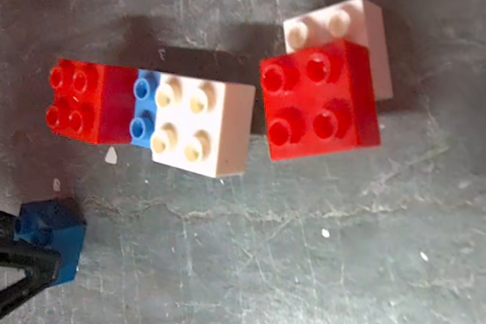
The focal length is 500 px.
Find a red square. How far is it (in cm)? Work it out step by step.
Pixel: (318, 94)
Edges: (265, 106), (373, 91)
Apparent size = √((373 - 265)² + (106 - 91)²) = 109 px
Real size ≈ 3.5 cm
Distance = focal length × real size / apparent size = 500 × 3.5 / 109 = 16.1 cm
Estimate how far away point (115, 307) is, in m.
0.259
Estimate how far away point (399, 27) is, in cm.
18.3
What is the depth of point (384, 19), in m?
0.186
